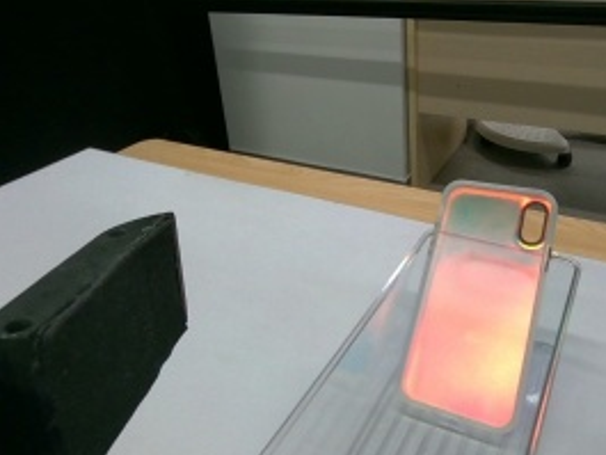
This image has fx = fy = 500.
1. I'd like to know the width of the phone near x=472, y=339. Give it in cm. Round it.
~7 centimeters
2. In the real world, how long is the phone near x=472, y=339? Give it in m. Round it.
~0.15 meters
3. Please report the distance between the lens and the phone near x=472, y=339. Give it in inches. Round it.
~12 inches
